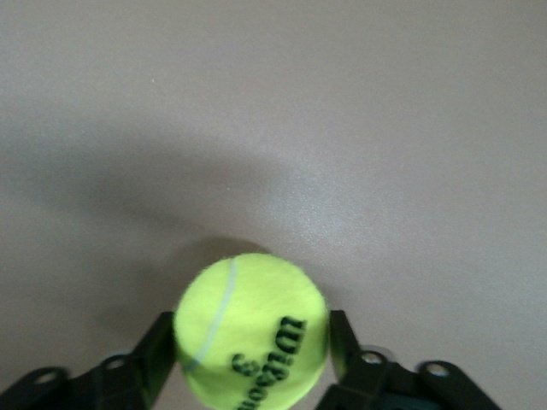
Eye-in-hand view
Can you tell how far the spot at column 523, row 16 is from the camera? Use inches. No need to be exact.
Roughly 8 in.

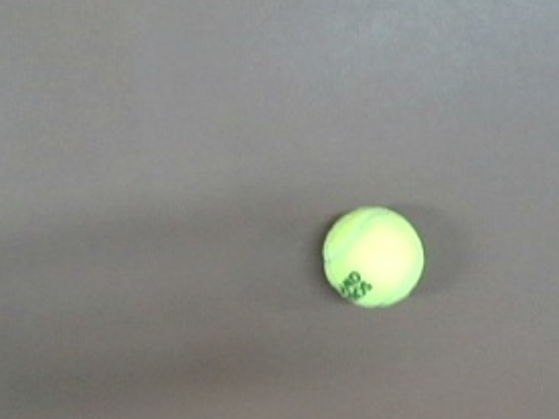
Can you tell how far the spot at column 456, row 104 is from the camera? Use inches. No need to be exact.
Roughly 22 in.

